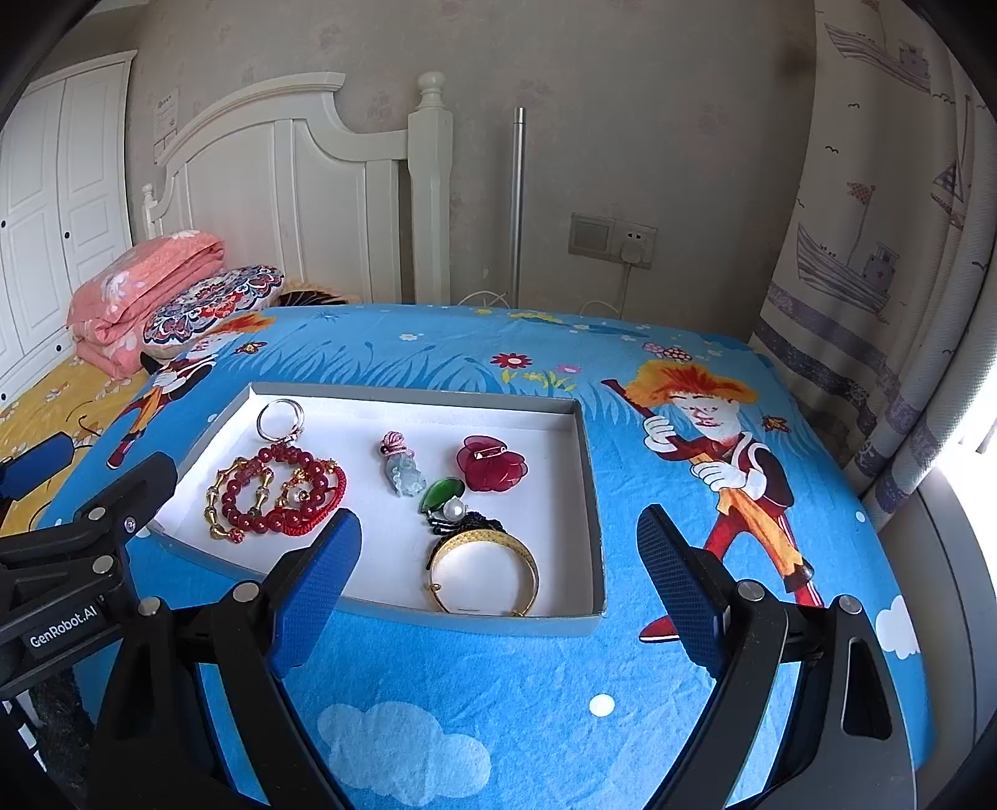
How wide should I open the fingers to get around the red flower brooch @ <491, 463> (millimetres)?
44 millimetres.
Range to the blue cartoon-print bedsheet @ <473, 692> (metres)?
0.149 metres.
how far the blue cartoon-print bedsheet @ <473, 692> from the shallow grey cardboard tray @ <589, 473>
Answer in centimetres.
14.3 centimetres.
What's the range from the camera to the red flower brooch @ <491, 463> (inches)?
9.5 inches.
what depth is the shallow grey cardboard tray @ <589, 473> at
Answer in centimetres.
23.0 centimetres.
